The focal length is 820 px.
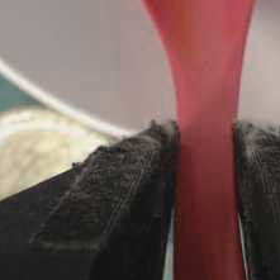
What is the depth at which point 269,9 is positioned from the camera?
0.20m

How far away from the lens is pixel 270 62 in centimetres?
19.8

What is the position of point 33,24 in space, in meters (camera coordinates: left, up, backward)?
(0.026, 0.028, -0.203)

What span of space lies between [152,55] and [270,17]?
0.03 metres

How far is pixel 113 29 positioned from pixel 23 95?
0.304 ft

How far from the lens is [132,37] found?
0.21 metres

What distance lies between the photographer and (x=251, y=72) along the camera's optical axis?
0.653 feet

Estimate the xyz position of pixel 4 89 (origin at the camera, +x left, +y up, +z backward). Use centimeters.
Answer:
(4.8, 1.8, -29.9)

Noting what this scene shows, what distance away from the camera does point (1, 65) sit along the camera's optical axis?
0.655ft

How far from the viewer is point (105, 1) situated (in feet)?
0.69

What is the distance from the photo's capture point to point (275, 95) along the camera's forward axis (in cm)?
19.4

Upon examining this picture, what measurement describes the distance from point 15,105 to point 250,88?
124 mm

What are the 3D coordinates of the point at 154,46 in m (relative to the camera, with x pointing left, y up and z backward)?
(-0.004, 0.024, -0.208)

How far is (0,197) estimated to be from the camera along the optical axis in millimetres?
284

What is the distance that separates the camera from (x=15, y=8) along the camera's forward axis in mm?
203
